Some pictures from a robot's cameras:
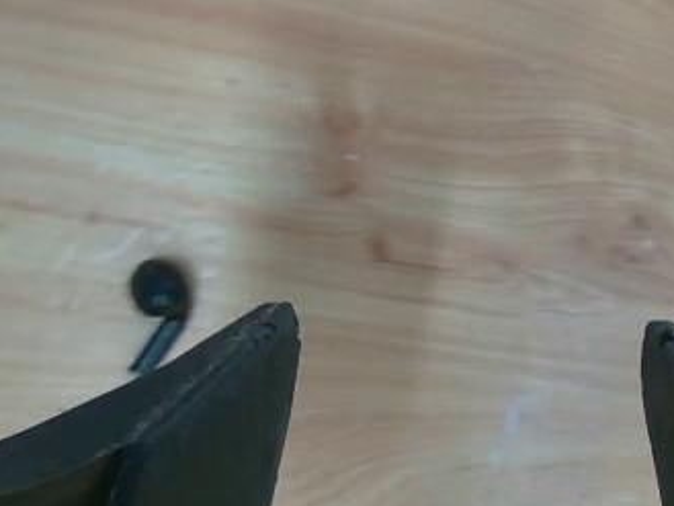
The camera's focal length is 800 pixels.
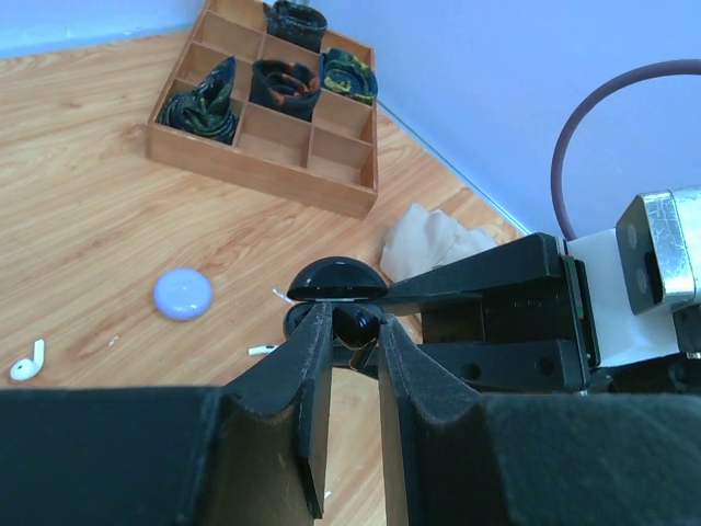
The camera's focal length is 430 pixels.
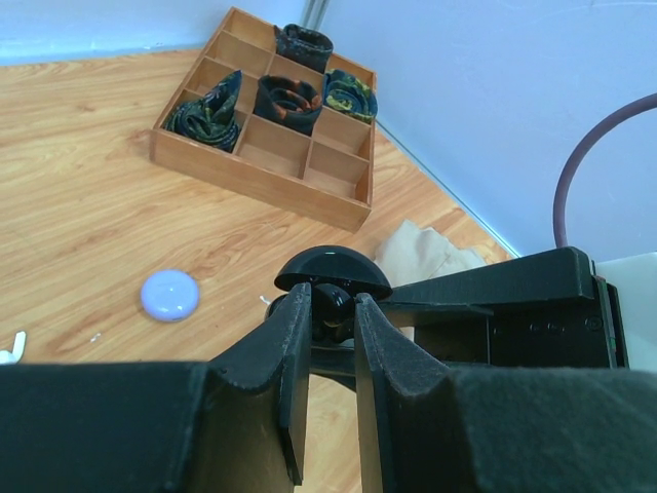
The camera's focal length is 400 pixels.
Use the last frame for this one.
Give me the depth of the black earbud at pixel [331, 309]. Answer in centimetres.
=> 14.6 centimeters
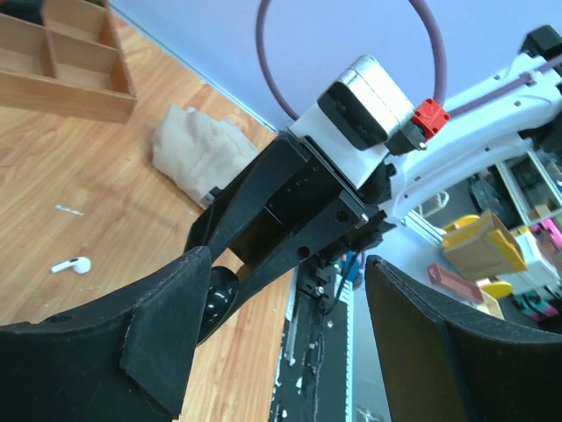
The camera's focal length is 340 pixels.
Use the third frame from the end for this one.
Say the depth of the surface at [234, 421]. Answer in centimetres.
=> 4.1 centimeters
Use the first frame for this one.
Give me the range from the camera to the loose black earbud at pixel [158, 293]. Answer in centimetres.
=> 22.2 centimeters
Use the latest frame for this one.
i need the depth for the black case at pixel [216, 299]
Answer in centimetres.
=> 17.5 centimeters
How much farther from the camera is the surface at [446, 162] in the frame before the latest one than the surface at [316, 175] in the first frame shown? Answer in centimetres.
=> 50.5 centimeters
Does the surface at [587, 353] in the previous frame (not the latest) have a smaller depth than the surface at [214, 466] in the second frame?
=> Nope
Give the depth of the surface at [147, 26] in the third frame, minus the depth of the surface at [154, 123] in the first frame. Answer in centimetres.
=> 34.9 centimeters
